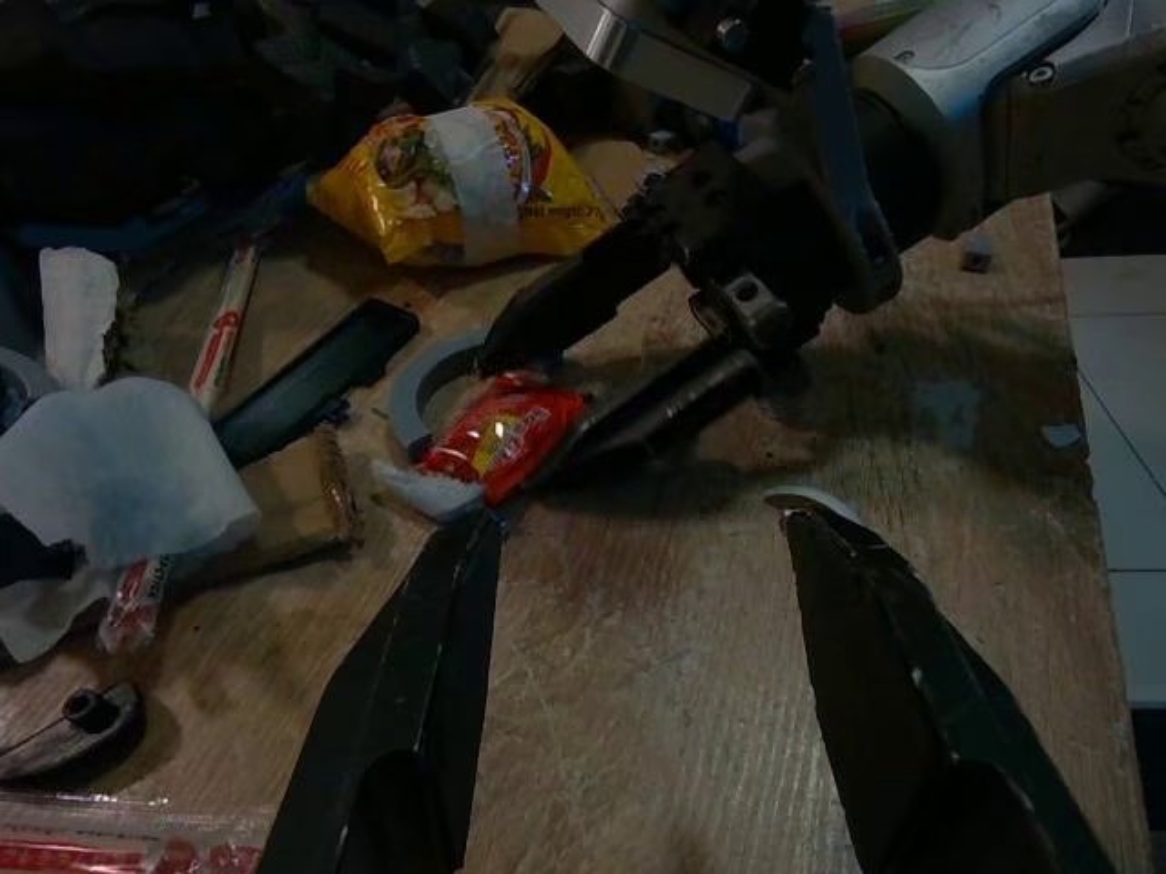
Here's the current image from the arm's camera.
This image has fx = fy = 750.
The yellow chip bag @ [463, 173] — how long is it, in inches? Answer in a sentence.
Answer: I make the yellow chip bag @ [463, 173] about 4.4 inches.
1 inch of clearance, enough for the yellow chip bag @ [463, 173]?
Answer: no
